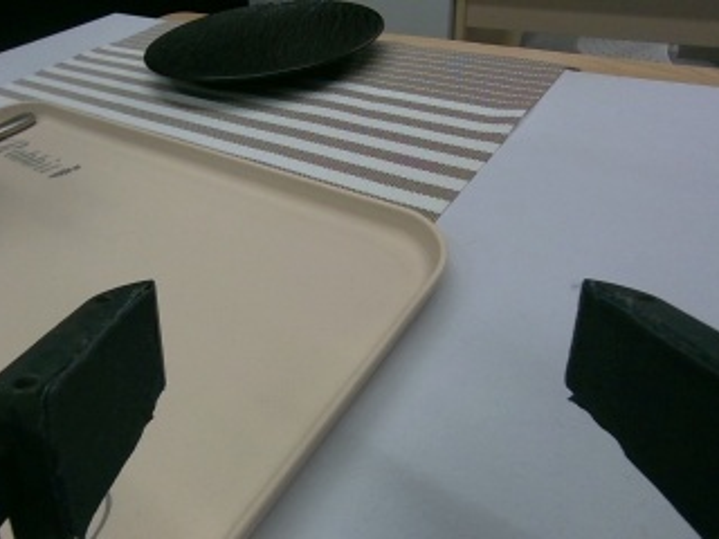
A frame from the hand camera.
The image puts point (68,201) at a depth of 10.7 inches.
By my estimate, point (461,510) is 5.6 inches from the camera.
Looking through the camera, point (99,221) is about 10.0 inches away.
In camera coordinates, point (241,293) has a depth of 8.2 inches.
